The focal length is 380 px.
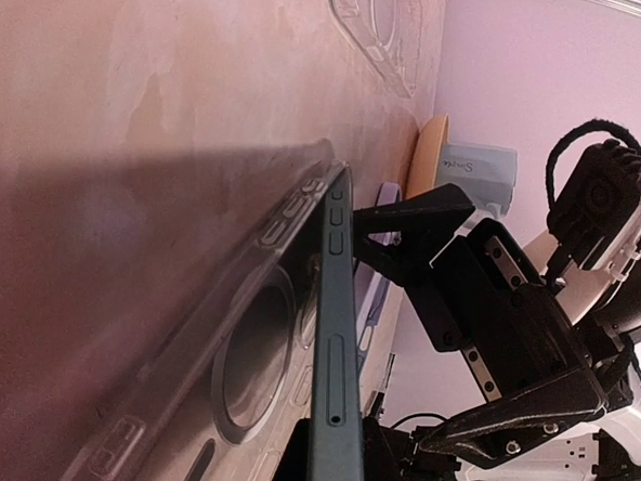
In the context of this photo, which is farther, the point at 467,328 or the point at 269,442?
the point at 467,328

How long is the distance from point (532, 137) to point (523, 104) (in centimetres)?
5.7

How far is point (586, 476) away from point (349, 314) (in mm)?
500

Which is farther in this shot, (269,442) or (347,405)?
(269,442)

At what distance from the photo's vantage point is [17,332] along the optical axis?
0.139 feet

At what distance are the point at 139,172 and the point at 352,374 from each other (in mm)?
60

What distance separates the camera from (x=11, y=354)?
4.1cm

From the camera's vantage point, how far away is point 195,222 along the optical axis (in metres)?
0.080

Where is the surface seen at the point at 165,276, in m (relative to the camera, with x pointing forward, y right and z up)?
(0.074, -0.032, -0.007)

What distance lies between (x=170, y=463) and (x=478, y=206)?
1.308 ft

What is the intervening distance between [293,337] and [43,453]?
11.1cm

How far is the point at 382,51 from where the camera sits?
0.638ft

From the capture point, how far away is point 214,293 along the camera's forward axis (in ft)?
0.304

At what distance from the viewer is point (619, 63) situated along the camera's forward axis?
46.7cm

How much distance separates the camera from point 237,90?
0.275 feet

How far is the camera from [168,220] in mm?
72

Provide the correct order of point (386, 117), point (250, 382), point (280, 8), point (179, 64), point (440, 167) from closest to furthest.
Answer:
point (179, 64), point (280, 8), point (250, 382), point (386, 117), point (440, 167)

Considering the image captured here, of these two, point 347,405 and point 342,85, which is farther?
point 342,85

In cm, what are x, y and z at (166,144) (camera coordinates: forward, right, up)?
(6.6, -2.9, 1.8)

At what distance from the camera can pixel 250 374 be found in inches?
4.74

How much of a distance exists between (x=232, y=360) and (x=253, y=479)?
8.4 centimetres

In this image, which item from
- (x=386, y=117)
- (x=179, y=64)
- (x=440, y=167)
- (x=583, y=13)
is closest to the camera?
(x=179, y=64)

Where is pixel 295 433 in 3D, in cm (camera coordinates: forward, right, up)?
(8.3, -0.6, -4.6)
